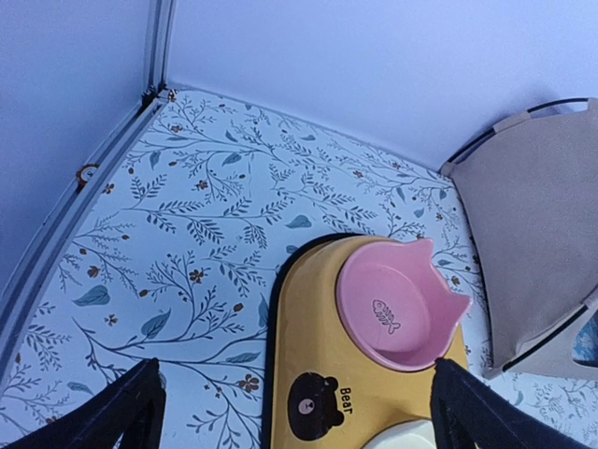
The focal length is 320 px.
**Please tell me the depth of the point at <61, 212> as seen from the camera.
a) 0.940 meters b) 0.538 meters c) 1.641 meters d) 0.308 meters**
d)

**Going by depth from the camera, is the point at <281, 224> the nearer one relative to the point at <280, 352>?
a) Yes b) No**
b)

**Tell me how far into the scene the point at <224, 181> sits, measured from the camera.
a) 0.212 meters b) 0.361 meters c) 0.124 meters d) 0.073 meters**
b)

